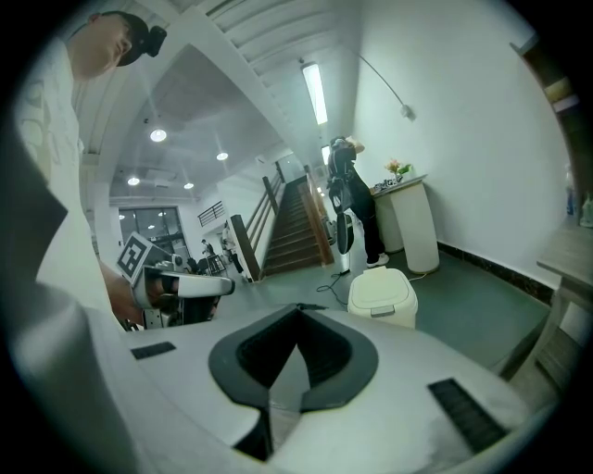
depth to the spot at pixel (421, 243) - 0.90 metres.
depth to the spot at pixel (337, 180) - 1.32 metres.
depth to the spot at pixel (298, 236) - 2.98 metres.
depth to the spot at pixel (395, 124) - 1.06 metres.
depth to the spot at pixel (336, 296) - 1.21 metres.
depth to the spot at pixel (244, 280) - 2.95 metres.
